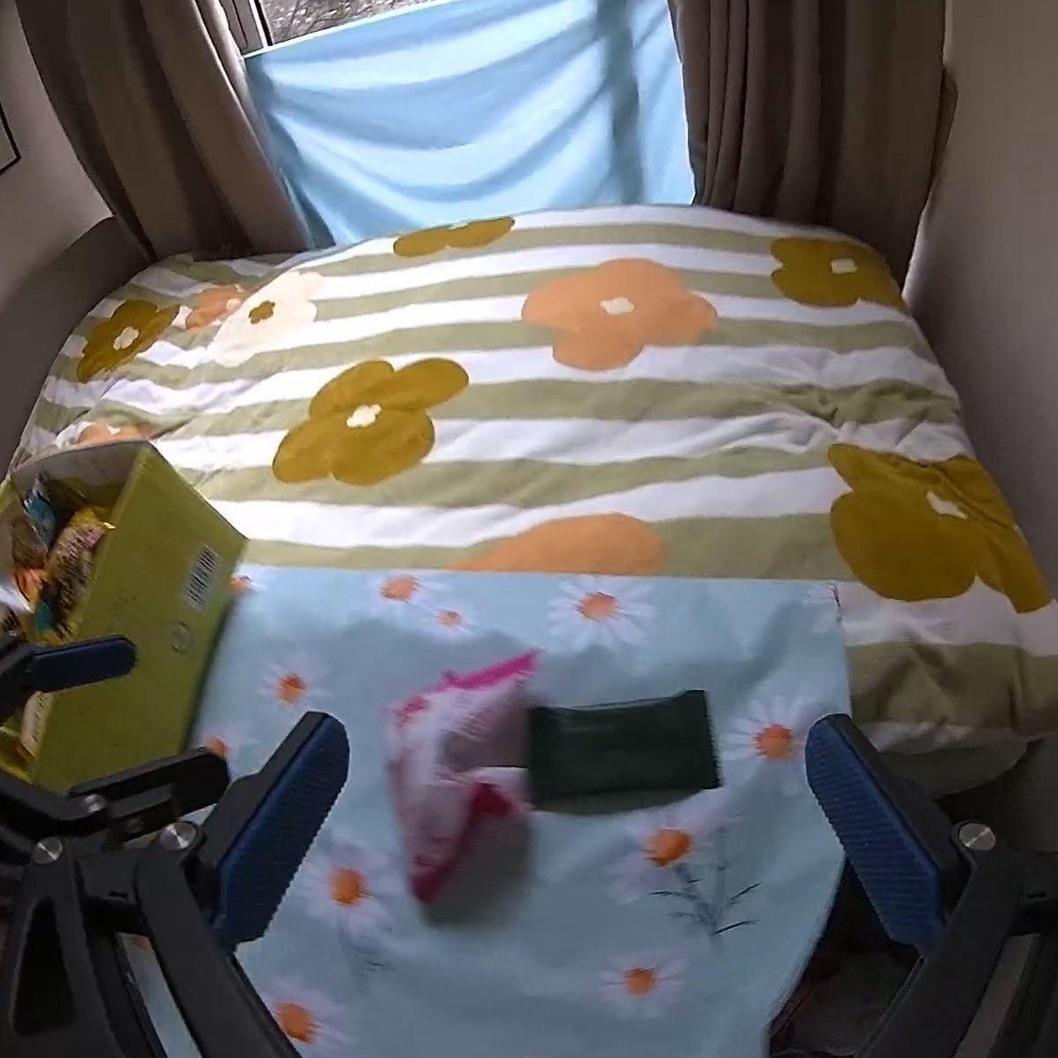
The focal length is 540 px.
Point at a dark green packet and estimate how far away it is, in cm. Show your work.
Pixel: (626, 745)
Edges: (528, 758), (712, 738)
Size in the image = sqrt((712 - 528)^2 + (758 - 738)^2) = 185 px
Physical size ≈ 9.3 cm
Distance from the camera = focal length * physical size / size in the image = 540 * 9.3 / 185 = 27.1 cm
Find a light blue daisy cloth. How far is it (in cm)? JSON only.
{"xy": [573, 935], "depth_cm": 21.7}
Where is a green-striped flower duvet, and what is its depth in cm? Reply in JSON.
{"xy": [573, 387], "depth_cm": 67.8}
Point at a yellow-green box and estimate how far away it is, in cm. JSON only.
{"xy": [149, 599], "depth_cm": 25.7}
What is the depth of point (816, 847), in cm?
21.5
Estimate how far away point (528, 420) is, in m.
0.659
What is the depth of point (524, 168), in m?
1.067
